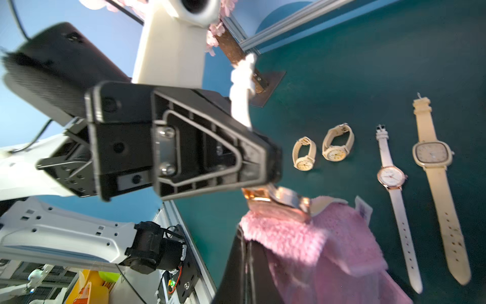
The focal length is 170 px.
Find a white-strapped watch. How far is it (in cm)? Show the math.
Position in the image: (302, 163)
Edges: (301, 170), (306, 136)
Apparent size = √((306 - 301)² + (170 - 136)²) = 34 px
Physical size ≈ 7.2 cm
Depth = focal length × physical size / apparent size = 170 × 7.2 / 34 = 36.0 cm
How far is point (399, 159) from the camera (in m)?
0.253
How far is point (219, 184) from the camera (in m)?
0.091
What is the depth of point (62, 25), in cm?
13.1
